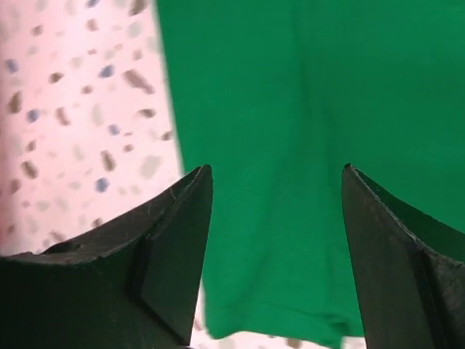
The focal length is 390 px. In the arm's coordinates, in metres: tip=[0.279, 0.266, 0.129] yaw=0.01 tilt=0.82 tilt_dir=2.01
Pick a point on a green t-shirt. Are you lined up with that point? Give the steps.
Green t-shirt: at (323, 11)
Where the gripper would land if lowered straight down: (348, 133)
Offset right in the picture ≈ -0.013 m
Offset up in the picture ≈ 0.075 m
Picture right, in the arm's axes = (cos(yaw), sin(yaw)) = (cos(0.01), sin(0.01)) = (1.000, 0.010)
Picture up, in the arm's axes = (-sin(yaw), cos(yaw)) = (-0.010, 1.000)
Move = offset right · picture right + offset up · picture up = -0.013 · (1.000, 0.010) + 0.075 · (-0.010, 1.000) = (-0.014, 0.075) m
Target = tip + move = (0.279, 0.266) + (-0.014, 0.075) = (0.265, 0.341) m
Length of the move = √((-0.014)² + 0.075²) = 0.076 m
Lined up (within 0.02 m)? 0.076 ≥ 0.02, so no
